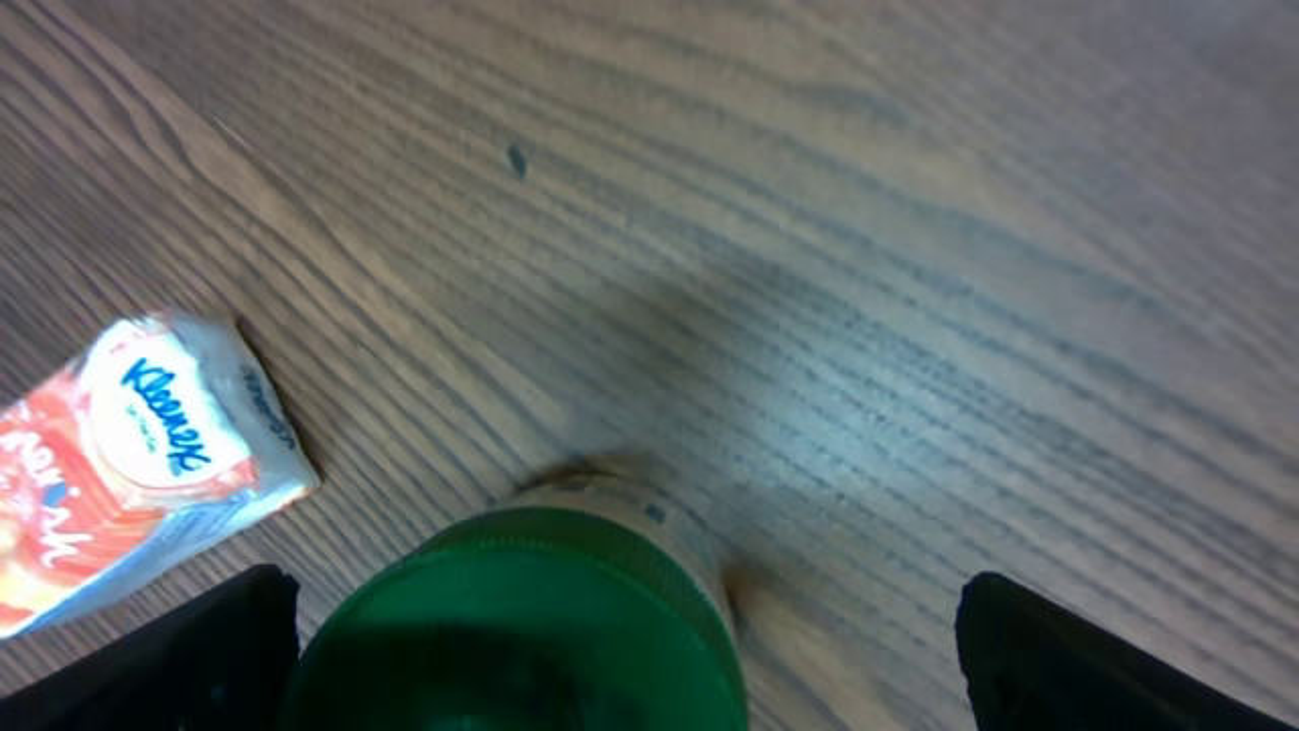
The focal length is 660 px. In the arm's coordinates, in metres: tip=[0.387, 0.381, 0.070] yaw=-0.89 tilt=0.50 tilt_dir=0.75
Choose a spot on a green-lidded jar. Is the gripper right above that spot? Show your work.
Green-lidded jar: pixel (542, 622)
Where the gripper would land: (642, 604)
Offset right in the picture ~ -0.012 m
Offset up in the picture ~ 0.001 m
Picture right, in the arm's axes = (cos(yaw), sin(yaw)) = (cos(-0.89), sin(-0.89)) = (0.629, -0.777)
Picture up, in the arm's axes = (-sin(yaw), cos(yaw)) = (0.777, 0.629)
Move = offset right * picture right + offset up * picture up = -0.012 * (0.629, -0.777) + 0.001 * (0.777, 0.629) = (-0.007, 0.010) m
New position = tip + move = (0.387, 0.381) + (-0.007, 0.010) = (0.380, 0.391) m
Length of the move = sqrt((-0.007)**2 + 0.010**2) = 0.012 m
Lined up (within 0.02 m)? 0.012 < 0.02, so yes
